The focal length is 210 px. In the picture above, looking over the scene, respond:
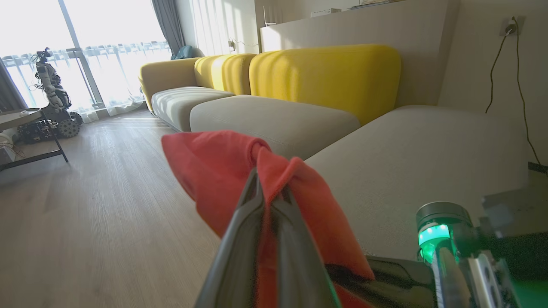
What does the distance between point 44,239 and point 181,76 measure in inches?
84.34

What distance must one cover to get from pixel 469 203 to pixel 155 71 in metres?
2.928

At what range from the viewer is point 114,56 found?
114.10 inches

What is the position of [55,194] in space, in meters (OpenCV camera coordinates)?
(-1.413, 0.266, 1.287)

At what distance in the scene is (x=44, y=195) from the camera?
128.2 cm

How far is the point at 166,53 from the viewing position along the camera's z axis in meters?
3.279

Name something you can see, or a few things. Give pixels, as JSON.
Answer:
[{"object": "dark table", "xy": [33, 116]}]

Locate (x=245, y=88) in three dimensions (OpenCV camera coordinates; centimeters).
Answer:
(-27.4, -61.7, 195.0)

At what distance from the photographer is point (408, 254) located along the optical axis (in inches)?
14.86

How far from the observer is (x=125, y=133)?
2278 mm

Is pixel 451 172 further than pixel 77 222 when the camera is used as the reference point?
No

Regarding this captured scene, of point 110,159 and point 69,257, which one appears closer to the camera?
point 69,257

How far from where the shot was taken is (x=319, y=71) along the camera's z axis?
4.202ft

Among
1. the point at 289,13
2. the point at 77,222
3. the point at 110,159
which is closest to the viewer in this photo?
the point at 77,222

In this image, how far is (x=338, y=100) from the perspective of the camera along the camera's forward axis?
1226 millimetres

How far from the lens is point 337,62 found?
3.890 feet

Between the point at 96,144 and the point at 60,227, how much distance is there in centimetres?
129.3

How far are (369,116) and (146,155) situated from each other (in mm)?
1692
